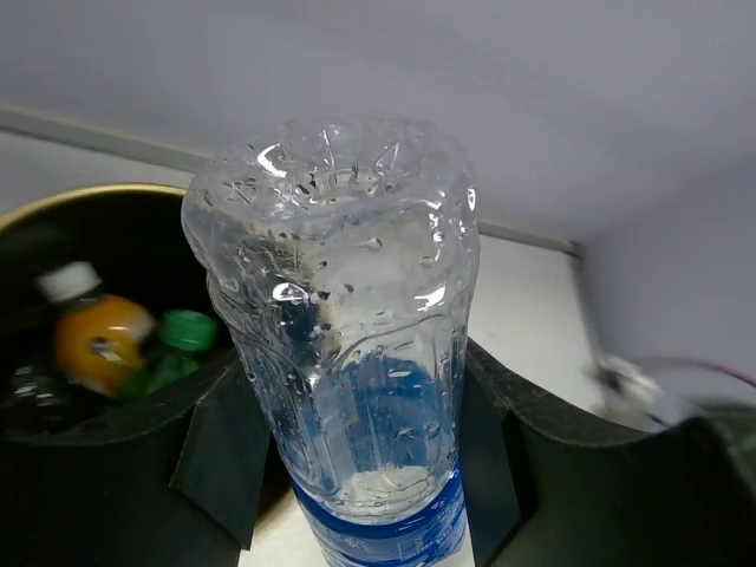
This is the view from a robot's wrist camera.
> Give me the depth of the white cap. No need to be exact. Tell me briefly.
It's roughly 310mm from the lens.
> How far is the orange bottle from where the picture was taken? No need to be exact. Tell me briefly.
Estimated at 310mm.
> For a 41mm opening, is the white cap narrow enough? Return a boolean.
True
